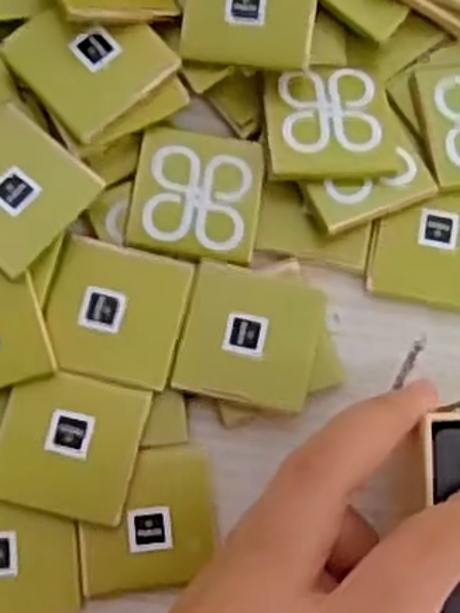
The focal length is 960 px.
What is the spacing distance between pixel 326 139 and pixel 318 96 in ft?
0.045

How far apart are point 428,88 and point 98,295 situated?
0.369ft

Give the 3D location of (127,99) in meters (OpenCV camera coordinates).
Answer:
(-0.028, -0.056, 0.266)

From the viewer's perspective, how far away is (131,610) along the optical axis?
0.252 metres

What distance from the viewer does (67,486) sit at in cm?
24.9

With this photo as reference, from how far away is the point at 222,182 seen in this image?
27.0cm

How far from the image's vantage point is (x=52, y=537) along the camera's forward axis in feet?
0.824

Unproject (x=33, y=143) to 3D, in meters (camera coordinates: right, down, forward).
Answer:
(-0.053, -0.044, 0.262)

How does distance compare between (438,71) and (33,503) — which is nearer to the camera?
(33,503)

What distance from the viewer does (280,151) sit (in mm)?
268

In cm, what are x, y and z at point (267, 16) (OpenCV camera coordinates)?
(1.0, -8.0, 26.9)

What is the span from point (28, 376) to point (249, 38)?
0.110m

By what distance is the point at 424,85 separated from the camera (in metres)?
0.281

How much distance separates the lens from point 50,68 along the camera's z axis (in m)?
0.264

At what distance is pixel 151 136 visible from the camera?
27.3cm

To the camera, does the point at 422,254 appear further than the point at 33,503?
Yes

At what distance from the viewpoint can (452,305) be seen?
0.274m

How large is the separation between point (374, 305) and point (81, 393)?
0.281ft

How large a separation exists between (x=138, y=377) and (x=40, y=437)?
1.18 inches

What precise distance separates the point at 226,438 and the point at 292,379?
2.5 cm
